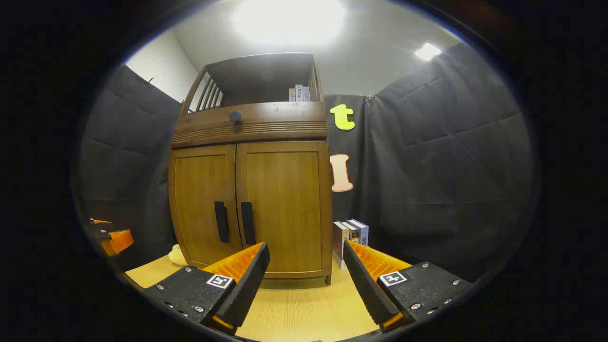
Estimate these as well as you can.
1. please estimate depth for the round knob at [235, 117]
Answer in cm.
40 cm from the camera.
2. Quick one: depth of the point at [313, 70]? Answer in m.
I'd estimate 0.56 m.
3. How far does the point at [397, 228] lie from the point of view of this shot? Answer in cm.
About 73 cm.
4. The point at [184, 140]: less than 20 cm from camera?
No.
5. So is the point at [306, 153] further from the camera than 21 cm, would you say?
Yes.
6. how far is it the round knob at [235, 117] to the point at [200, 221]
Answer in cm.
I get 39 cm.
